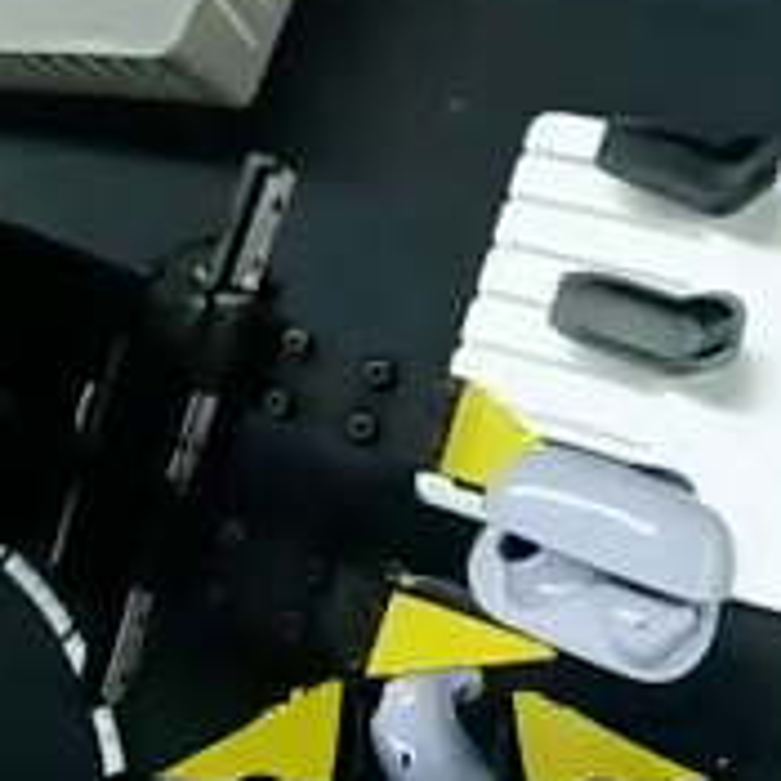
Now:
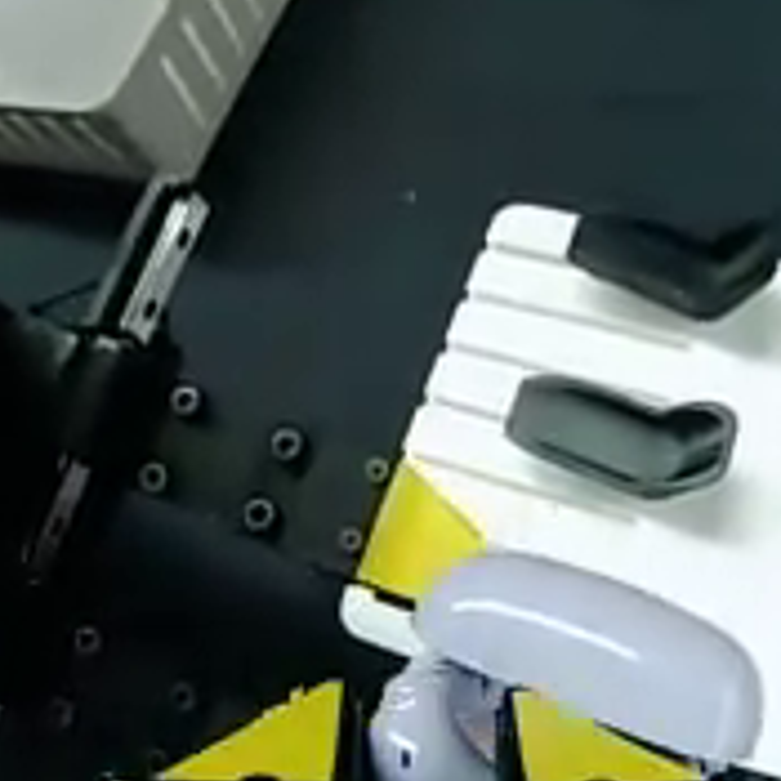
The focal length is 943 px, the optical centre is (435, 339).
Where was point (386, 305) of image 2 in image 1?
[439, 209]
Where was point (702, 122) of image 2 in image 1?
[714, 29]
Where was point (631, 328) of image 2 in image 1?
[654, 222]
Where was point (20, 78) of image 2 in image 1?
[74, 10]
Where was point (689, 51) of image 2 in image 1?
out of view
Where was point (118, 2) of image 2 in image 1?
out of view
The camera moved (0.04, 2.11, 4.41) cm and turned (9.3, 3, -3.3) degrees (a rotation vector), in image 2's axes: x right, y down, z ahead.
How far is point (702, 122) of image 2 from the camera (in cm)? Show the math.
In image 1: (714, 29)
Lens distortion: too large to triangulate
Depth by eye ≈ 34.0 cm
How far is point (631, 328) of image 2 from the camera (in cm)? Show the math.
In image 1: (654, 222)
Lens distortion: small
With the camera's turn undone = (654, 222) rotated by (-9.3, -3, 3.3) degrees = (603, 387)
Parallax in y = 387 - 328 = 59 px
Pixels from centre = 387 - 339 = 48 px
Depth = (focal length × move down - pixels from centre × move ahead) / parallax = (943 × 2.11 - 48 × 4.41) / 59 = (1989.73 - 211.68) / 59 = 1778.05 / 59 = 30.1 cm
